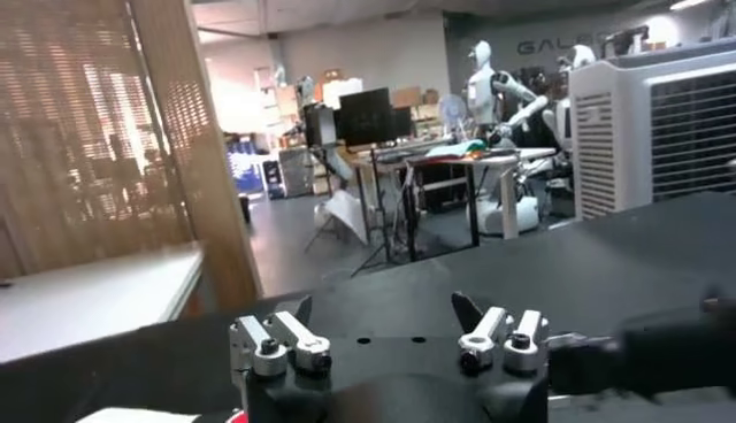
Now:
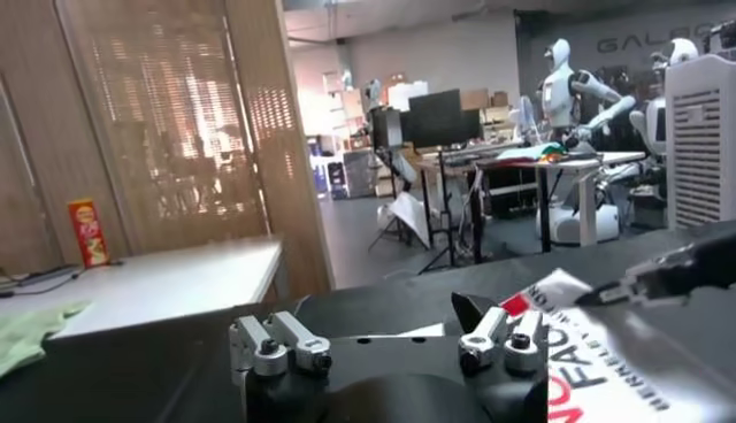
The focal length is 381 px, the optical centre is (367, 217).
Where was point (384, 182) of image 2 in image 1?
[320, 180]
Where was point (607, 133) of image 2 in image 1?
[527, 130]
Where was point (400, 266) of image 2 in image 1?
[338, 264]
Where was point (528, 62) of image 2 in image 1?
[458, 62]
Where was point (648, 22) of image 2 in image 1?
[559, 28]
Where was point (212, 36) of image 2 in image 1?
[114, 22]
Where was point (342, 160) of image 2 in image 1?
[277, 158]
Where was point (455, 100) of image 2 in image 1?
[385, 98]
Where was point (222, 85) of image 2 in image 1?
[130, 81]
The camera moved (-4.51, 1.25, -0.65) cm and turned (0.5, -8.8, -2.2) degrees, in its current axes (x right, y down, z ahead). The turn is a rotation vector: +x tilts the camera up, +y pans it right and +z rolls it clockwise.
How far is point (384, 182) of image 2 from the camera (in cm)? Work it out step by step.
In image 1: (320, 180)
Lens distortion: small
Without the rotation = (320, 180) rotated by (-0.5, 8.8, 2.2) degrees = (380, 183)
Parallax in x = 380 - 384 = -4 px, too small to triangulate
Depth ~ 576.6 cm
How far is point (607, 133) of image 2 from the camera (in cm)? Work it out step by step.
In image 1: (527, 130)
Lens distortion: small
Without the rotation = (527, 130) rotated by (-0.5, 8.8, 2.2) degrees = (604, 134)
Parallax in x = 604 - 607 = -3 px, too small to triangulate
Depth ~ 266.5 cm
